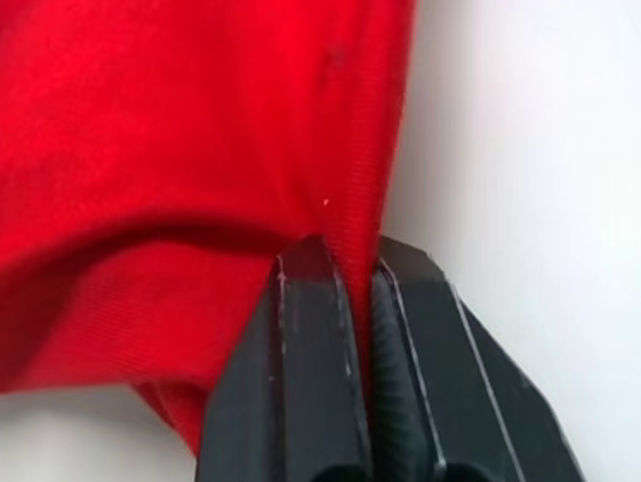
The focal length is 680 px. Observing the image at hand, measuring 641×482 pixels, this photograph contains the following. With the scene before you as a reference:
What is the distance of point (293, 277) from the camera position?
7.5cm

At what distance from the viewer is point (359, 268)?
80 mm

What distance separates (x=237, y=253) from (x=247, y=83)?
0.100 feet

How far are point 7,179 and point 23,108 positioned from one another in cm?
1.3

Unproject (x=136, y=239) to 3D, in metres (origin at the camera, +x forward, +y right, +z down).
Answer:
(0.096, -0.027, 0.000)

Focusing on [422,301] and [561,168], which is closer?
[422,301]

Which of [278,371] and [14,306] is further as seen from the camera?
[14,306]

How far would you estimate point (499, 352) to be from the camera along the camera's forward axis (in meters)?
0.07

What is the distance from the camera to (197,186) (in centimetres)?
9.7

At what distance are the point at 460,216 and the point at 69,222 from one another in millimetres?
58

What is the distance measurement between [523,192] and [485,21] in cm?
3.4

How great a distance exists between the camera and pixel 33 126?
10.3cm

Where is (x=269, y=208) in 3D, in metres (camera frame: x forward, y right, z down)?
(0.098, -0.007, -0.005)

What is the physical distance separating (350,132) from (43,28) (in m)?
0.06

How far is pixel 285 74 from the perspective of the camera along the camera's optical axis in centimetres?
10.9

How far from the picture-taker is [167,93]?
105 millimetres

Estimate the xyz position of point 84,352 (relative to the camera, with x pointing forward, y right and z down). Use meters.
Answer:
(0.095, -0.034, 0.016)

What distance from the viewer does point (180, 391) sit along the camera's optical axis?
0.09m

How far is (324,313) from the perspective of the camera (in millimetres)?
71

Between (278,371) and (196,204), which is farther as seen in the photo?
(196,204)

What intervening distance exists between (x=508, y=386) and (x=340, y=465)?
0.02 meters
